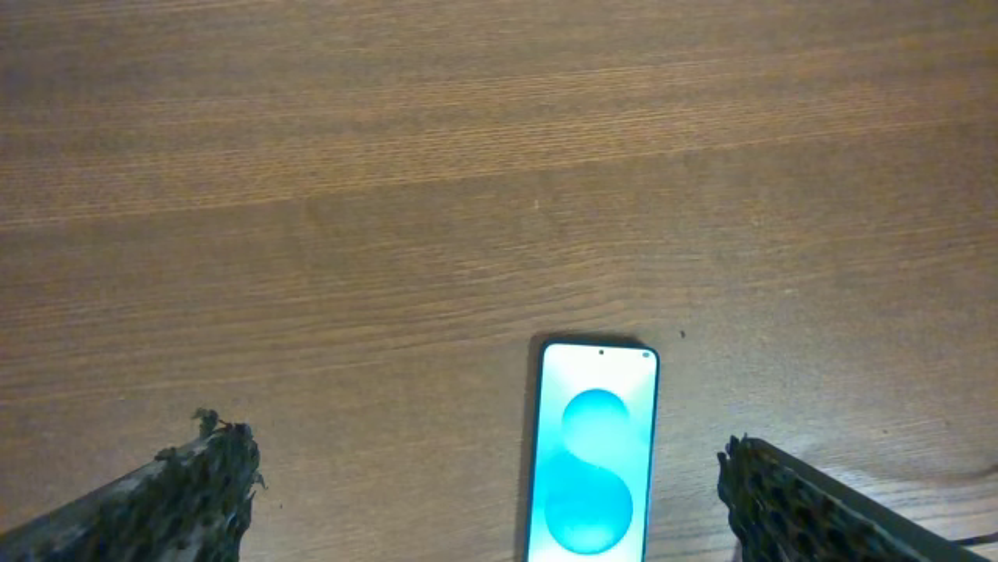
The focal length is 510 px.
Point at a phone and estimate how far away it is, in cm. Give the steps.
Pixel: (598, 381)
Edge pixels: (533, 448), (650, 458)
Span in pixels = √((650 − 533)² + (458 − 448)²) = 117 px
Actual span ≈ 7.5 cm
Distance from the camera = focal length × actual span / span in pixels = 510 × 7.5 / 117 = 32.7 cm
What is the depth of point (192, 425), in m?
0.298
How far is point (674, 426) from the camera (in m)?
0.332
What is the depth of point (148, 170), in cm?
29.9
